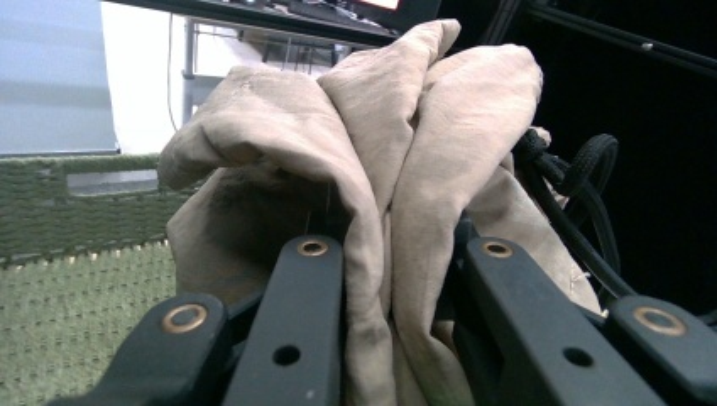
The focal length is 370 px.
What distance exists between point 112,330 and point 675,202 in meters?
1.319

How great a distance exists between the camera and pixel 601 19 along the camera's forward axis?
1.133 meters

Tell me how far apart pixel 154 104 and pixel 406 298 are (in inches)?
74.33

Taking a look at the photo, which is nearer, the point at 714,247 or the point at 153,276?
the point at 153,276

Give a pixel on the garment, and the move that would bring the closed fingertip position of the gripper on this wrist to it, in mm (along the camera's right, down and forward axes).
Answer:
(381, 170), offset (-4, -10, -24)

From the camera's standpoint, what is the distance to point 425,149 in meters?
0.087

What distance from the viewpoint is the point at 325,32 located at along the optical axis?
4.559ft

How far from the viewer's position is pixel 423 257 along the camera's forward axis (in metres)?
0.077

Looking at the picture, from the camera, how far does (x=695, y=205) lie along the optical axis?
0.985 meters

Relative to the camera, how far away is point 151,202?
0.417 m

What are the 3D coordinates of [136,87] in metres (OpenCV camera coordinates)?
(-0.963, -0.503, 1.576)

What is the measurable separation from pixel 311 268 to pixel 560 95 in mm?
1471

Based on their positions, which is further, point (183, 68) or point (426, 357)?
point (183, 68)

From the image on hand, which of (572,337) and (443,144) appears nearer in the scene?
(572,337)

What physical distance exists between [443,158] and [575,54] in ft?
4.645

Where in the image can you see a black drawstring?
(577, 188)

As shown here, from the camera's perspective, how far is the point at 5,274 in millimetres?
350

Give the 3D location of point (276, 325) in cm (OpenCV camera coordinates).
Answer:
(-1.3, 1.9, 5.6)

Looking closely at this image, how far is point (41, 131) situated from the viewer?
148.5cm
